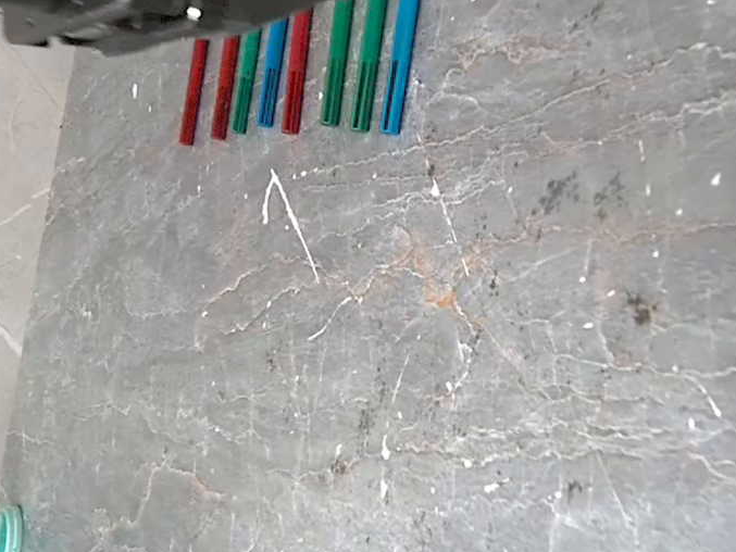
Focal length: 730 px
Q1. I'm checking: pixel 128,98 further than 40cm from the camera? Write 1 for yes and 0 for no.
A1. 1

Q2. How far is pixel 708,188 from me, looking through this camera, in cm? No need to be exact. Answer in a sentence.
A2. The distance between the lens and pixel 708,188 is 19cm.

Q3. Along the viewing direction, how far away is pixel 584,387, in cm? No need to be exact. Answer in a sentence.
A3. The range from the camera to pixel 584,387 is 21cm.

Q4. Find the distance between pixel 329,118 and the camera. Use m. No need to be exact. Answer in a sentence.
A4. Looking through the camera, pixel 329,118 is about 0.33m away.

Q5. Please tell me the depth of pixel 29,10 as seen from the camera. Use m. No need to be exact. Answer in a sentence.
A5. From where the picture was taken, pixel 29,10 is about 0.20m away.

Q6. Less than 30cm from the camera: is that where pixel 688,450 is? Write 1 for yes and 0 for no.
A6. 1

